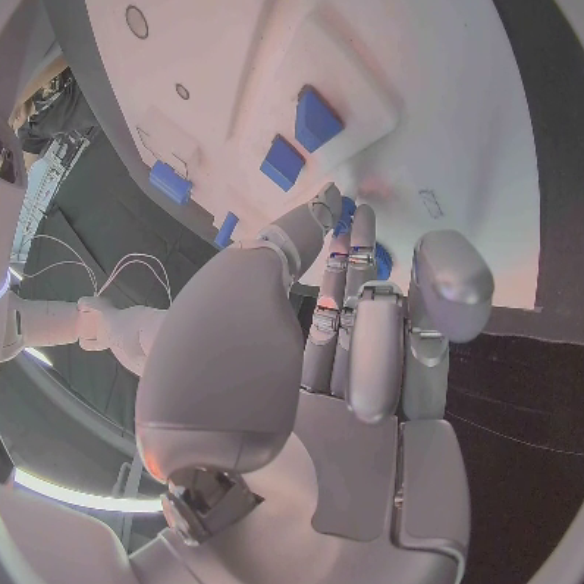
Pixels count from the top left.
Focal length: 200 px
(1) depth check: the spot at pixel (239,138) beyond the spot at pixel (241,182)?
Solution: no
(2) Give me the range from the camera to the spot at pixel (148,253). Answer in cm. Leave out the unit.
Solution: 96.2
(3) how far is the spot at pixel (137,212) from the spot at pixel (148,253) in real life
Answer in cm. Leave out the unit.
Solution: 20.2
(4) Can you estimate how far the spot at pixel (241,182) is from the spot at pixel (396,210)? Answer in cm. Leave out the unit.
Solution: 14.2
(5) The spot at pixel (238,163): less than 7.8 cm from camera?
Solution: no
